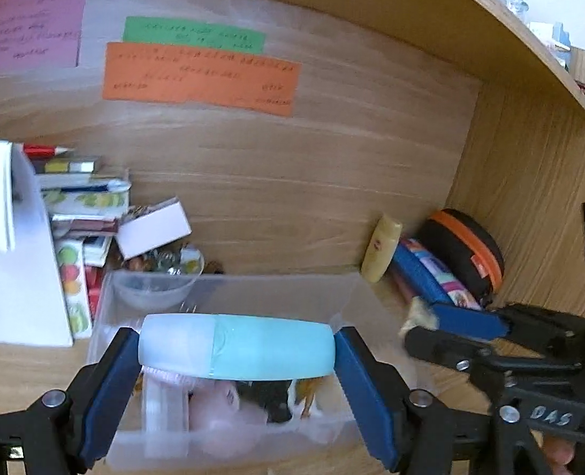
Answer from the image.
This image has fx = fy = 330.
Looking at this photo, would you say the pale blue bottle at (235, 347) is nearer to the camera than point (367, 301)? Yes
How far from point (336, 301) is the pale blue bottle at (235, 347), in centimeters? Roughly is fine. Best guess: 26 cm.
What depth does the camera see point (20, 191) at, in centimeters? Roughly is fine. About 17 cm from the camera.
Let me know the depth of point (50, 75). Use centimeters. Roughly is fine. 23 cm, roughly.
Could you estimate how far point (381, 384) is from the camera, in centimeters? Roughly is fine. I'd estimate 8 cm.
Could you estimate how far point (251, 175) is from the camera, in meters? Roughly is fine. Looks like 0.38 m.
